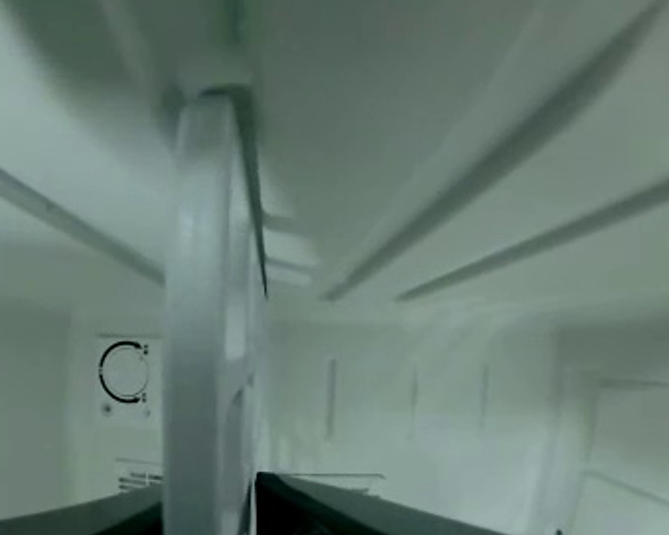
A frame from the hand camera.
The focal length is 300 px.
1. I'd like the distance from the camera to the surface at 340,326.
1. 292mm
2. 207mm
2.
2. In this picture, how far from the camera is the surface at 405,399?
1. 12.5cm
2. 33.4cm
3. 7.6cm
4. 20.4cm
4.
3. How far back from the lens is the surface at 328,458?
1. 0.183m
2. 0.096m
1.
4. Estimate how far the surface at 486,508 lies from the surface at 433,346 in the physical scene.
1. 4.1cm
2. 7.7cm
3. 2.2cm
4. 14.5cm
4.
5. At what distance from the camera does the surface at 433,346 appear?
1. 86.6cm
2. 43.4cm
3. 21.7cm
3.
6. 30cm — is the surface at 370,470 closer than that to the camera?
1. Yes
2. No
1.
